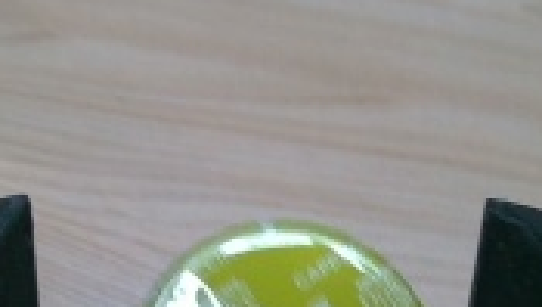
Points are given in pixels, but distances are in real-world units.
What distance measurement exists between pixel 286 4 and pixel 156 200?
0.325 ft

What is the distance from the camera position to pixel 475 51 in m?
0.235

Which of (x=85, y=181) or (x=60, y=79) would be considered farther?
(x=60, y=79)

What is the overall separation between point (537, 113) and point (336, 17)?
0.239 ft

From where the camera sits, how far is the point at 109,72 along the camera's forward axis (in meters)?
0.213

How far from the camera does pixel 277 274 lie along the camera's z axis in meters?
0.111

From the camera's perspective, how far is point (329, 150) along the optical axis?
19.8 cm

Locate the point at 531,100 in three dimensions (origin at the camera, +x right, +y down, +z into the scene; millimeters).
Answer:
(79, -15, 220)

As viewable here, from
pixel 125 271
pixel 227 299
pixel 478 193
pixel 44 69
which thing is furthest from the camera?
pixel 44 69

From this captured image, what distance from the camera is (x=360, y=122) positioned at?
0.207 m

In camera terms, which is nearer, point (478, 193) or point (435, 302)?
point (435, 302)

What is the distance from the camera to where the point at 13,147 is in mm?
188

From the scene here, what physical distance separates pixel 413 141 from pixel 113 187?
8.8 centimetres

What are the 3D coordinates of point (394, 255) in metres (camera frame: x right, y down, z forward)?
(0.031, 0.026, 0.174)

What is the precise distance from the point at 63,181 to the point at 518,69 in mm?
148

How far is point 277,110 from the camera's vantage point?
0.681ft

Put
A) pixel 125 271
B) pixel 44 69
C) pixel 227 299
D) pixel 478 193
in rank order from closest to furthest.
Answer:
pixel 227 299
pixel 125 271
pixel 478 193
pixel 44 69

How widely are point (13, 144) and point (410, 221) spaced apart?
0.113 metres

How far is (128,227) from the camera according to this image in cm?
17.2

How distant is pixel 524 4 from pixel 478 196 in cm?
9.7

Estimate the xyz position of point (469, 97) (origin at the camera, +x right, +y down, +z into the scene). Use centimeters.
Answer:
(6.0, -1.7, 21.8)

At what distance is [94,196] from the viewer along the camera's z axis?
178 mm

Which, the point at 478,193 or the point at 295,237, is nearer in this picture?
the point at 295,237
